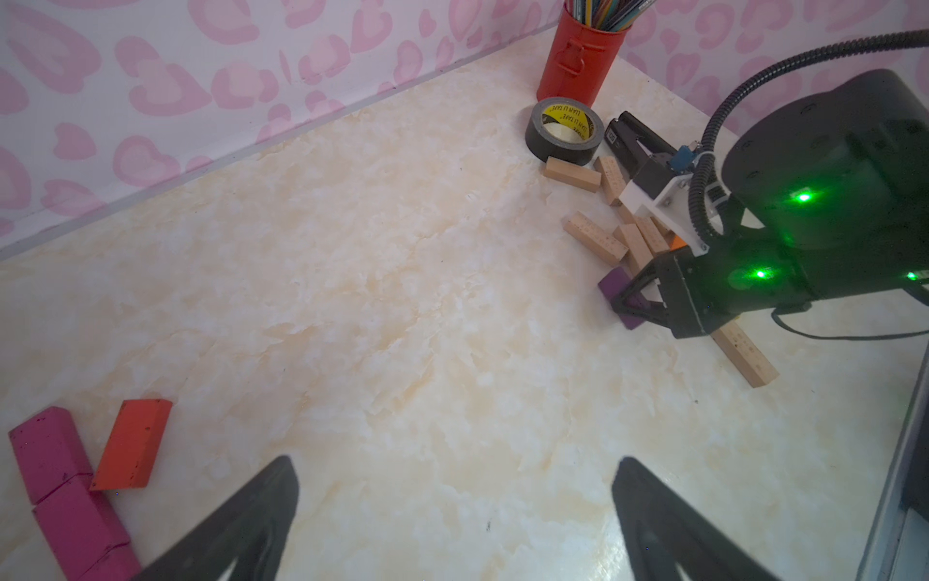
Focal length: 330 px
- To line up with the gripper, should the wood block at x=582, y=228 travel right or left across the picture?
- Left.
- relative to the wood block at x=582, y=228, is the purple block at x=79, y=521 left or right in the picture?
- Left.
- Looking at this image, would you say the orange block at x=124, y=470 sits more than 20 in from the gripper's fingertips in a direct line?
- No.
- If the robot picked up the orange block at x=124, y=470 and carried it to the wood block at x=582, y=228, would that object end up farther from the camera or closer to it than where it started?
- Farther.
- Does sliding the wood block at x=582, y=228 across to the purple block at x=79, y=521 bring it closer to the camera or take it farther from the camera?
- Closer.
